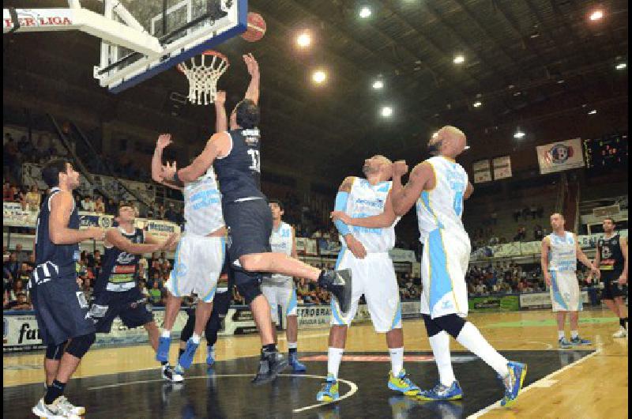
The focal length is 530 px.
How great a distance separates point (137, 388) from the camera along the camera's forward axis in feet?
18.8

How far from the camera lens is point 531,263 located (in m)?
31.6

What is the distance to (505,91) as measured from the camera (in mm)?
25719

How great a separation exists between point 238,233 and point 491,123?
2895 centimetres

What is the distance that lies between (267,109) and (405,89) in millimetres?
6601

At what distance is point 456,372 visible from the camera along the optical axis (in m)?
5.87

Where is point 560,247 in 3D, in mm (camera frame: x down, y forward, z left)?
(639, 8977, -4161)

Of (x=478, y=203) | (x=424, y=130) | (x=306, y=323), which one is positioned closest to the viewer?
(x=306, y=323)

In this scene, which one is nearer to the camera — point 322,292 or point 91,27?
point 91,27

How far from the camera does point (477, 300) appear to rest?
26.9 m

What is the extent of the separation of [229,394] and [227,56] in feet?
52.7

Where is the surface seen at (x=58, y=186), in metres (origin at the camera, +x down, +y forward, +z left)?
(-0.20, 4.64, 2.27)

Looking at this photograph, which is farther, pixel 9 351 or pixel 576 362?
pixel 9 351

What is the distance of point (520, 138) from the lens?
105ft

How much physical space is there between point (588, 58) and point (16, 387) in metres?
25.4

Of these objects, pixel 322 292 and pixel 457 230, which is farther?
pixel 322 292

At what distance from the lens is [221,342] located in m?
13.0

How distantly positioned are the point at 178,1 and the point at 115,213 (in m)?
14.3

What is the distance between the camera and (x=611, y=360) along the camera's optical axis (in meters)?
6.38

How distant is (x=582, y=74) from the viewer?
2548 centimetres

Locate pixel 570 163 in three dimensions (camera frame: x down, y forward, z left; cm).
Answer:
(-242, 2759, -1333)

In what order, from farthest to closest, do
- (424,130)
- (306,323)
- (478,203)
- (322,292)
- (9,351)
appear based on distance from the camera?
(478,203)
(424,130)
(322,292)
(306,323)
(9,351)

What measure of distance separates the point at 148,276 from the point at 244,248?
14.6 m
